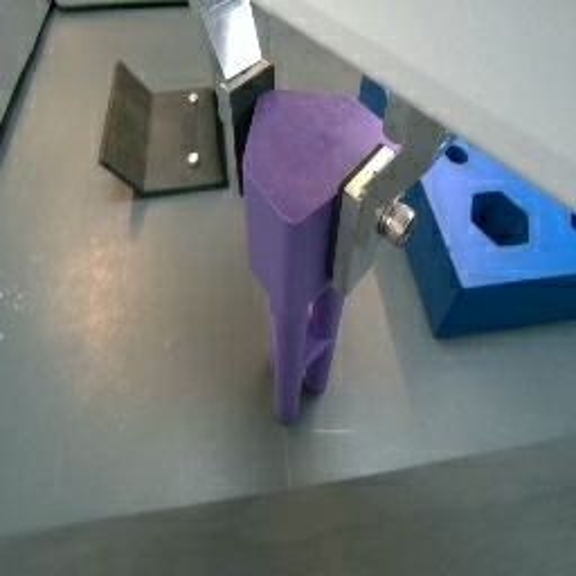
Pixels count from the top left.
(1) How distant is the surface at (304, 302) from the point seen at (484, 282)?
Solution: 143 mm
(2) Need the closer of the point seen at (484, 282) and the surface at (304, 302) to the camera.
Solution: The surface at (304, 302)
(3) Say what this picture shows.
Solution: It shows my gripper's metal fingers around a purple pronged piece over a grey surface, with a blue block and a dark angled bracket nearby.
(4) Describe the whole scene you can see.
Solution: My metal gripper fingers are on either side of a purple piece with an angular top and slim prongs pointing down, above a grey surface. To the right is a blue block with a hexagonal hole in it. Towards the upper left is a dark angled bracket with two small screw heads or pins.
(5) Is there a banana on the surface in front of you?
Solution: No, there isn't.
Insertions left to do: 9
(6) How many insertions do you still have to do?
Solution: I have 9 insertions left to do.
